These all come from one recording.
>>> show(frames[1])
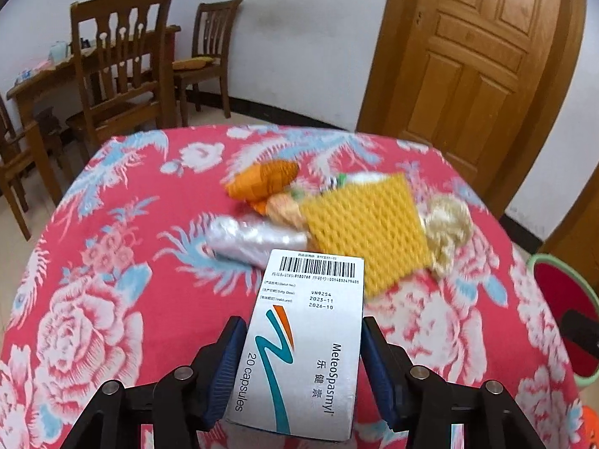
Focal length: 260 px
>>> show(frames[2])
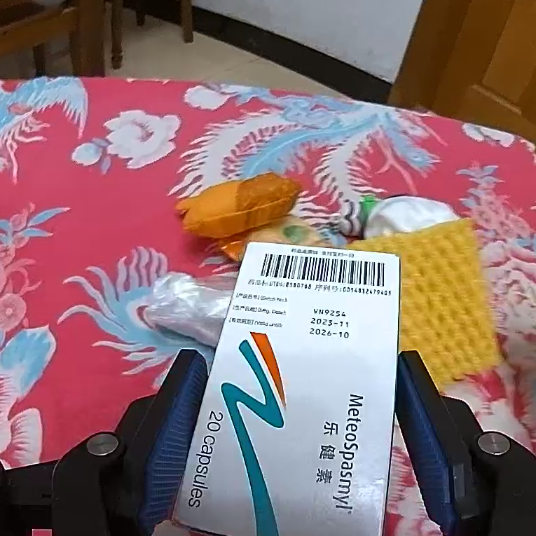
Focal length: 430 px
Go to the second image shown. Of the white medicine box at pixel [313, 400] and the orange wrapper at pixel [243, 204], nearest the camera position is the white medicine box.
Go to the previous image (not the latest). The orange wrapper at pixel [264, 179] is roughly 4.6 cm across.
